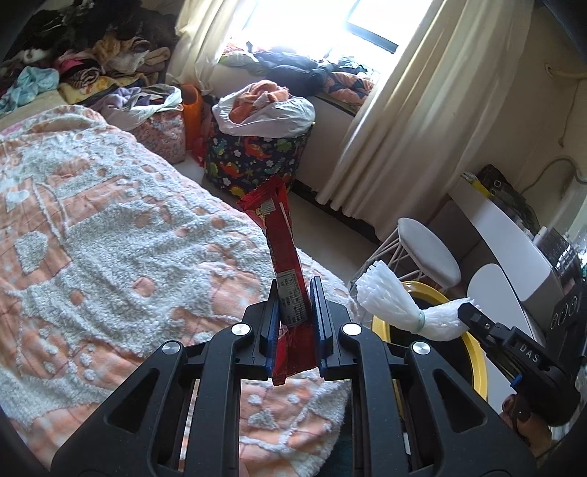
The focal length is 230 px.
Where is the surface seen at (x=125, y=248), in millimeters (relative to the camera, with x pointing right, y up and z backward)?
(-171, -15, -183)

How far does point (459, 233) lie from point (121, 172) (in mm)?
1602

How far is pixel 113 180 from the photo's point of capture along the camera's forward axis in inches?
8.82

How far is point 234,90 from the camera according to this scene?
127.3cm

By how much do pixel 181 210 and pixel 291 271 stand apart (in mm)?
207

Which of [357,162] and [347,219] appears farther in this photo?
[347,219]

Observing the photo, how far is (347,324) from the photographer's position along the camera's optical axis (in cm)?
7.7

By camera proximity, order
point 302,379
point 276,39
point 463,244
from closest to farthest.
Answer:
point 302,379, point 463,244, point 276,39

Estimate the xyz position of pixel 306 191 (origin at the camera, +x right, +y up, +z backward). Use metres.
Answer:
(0.082, 0.272, -1.430)

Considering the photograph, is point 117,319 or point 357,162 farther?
point 357,162

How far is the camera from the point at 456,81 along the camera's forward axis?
0.756 meters

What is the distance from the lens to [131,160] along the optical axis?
0.270 meters

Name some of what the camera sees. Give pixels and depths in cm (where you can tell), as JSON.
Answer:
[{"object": "net", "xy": [385, 301]}, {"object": "long red snack wrapper", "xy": [281, 239], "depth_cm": 10.3}]

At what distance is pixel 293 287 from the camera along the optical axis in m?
0.100

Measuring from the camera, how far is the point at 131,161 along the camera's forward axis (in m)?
0.270

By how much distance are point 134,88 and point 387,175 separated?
1540 mm

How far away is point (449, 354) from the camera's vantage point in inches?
12.04

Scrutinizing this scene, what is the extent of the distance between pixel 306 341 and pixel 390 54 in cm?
219.5
